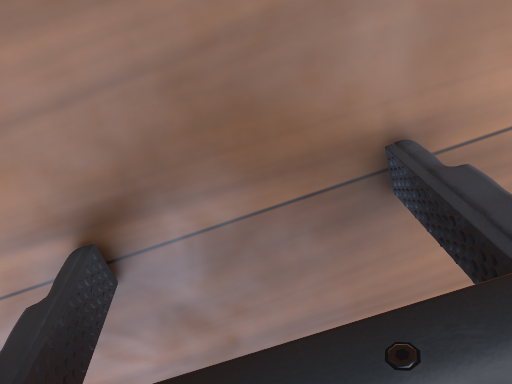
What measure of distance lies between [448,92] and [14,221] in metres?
0.158

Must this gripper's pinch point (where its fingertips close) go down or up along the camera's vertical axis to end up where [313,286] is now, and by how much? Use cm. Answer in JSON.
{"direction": "down", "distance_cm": 3.0}

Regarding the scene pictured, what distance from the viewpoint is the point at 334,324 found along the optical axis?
0.179 meters

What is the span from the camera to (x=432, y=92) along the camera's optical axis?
0.453 feet

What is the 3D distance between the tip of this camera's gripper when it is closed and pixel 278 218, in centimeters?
1.3

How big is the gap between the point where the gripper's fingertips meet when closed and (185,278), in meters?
0.036

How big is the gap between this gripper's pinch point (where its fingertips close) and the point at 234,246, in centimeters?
1.3

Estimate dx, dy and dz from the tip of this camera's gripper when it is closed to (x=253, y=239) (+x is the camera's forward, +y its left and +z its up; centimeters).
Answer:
(0.5, -0.3, -0.9)

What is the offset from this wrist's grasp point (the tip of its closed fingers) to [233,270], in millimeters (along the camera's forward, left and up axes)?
(10, 5, -22)

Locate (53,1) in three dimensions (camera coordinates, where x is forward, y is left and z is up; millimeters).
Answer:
(117, 58, 55)

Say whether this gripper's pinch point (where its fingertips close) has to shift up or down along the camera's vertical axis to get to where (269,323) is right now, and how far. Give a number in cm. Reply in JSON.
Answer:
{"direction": "down", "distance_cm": 4.7}

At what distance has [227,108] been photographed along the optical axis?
0.135 m

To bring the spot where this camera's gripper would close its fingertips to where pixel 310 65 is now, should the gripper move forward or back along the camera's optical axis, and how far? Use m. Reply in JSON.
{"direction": "back", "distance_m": 0.022}

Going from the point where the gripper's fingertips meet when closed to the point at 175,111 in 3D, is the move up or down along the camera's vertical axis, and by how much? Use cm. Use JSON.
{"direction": "up", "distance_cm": 3.6}

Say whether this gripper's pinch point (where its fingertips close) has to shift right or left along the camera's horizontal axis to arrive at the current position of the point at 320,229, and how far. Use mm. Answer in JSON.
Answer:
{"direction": "right", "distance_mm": 29}

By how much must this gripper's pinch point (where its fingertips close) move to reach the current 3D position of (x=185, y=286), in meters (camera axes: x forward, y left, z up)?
(0.012, 0.024, -0.028)

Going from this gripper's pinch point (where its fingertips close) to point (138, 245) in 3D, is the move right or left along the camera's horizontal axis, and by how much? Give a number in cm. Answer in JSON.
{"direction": "left", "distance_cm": 4.0}

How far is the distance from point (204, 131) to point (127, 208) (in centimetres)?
4.0

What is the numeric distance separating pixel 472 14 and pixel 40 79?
0.136 m

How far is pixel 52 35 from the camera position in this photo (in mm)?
121
